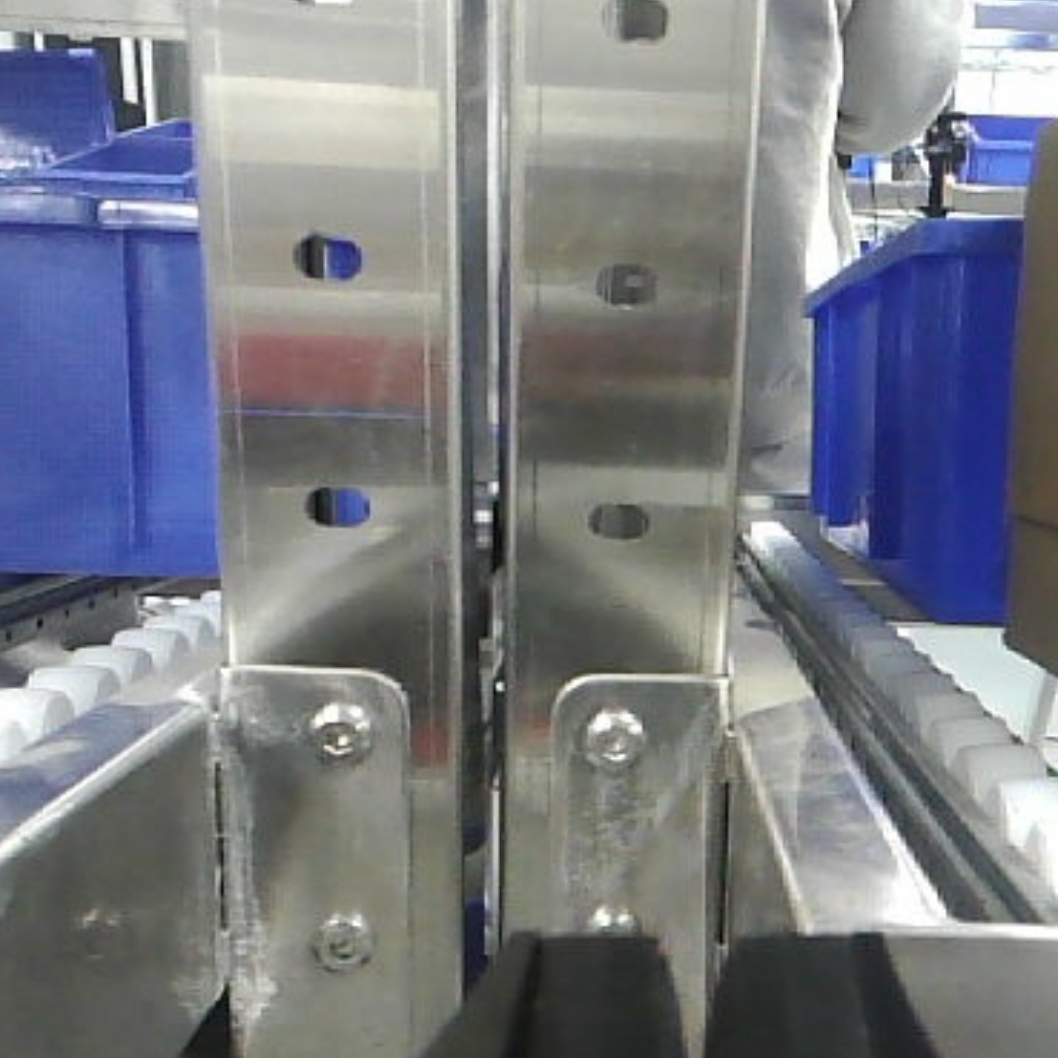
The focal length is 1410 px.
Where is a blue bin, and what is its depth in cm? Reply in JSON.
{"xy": [913, 328], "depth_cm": 66.0}
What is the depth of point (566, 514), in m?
0.29
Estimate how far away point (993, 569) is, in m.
0.64
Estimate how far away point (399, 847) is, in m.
0.30
